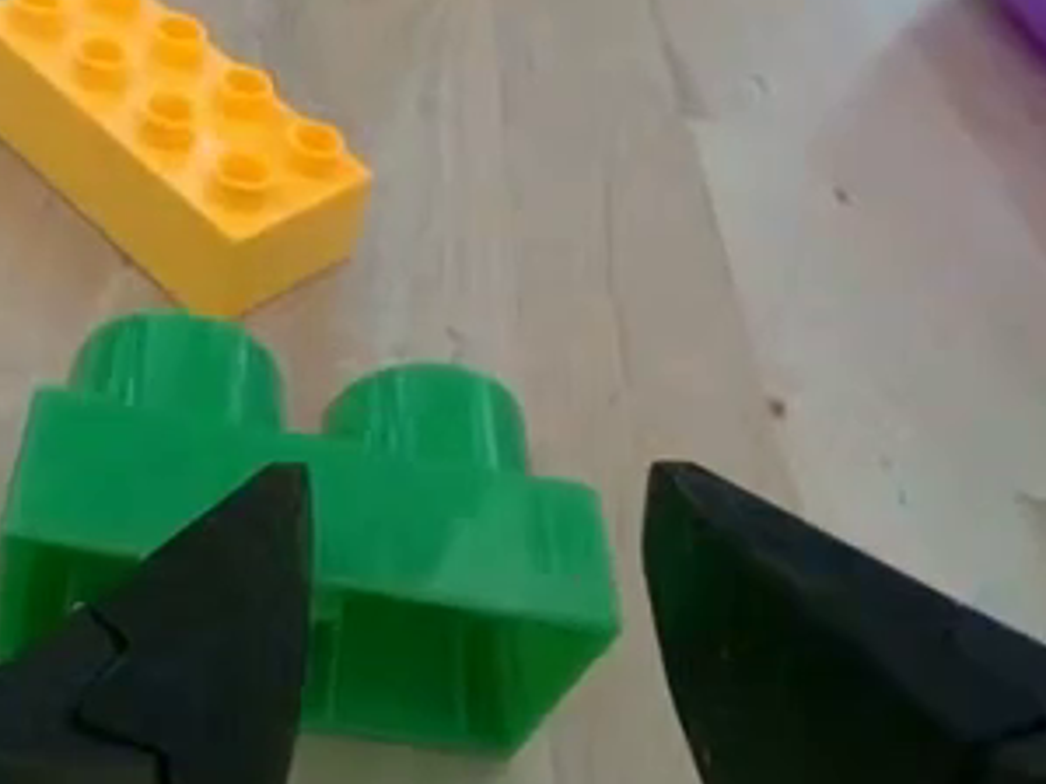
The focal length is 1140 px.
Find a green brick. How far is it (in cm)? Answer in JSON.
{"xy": [463, 603], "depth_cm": 11.5}
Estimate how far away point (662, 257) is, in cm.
22.0
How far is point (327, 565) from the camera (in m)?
0.113
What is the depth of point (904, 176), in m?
0.275
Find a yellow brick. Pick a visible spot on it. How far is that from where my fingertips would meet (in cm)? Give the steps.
Where the fingertips would meet: pixel (472, 507), depth ≈ 10.9 cm
Yellow brick: pixel (222, 183), depth ≈ 16.2 cm
Ahead = object depth − fingertip depth = 16.2 − 10.9 = 5.3 cm
Right of the fingertips ≈ -3.1 cm
Down from the fingertips ≈ -3.7 cm
Distance = √(ahead² + right² + down²) = √(5.3² + (-3.1)² + (-3.7)²) = 7.2 cm
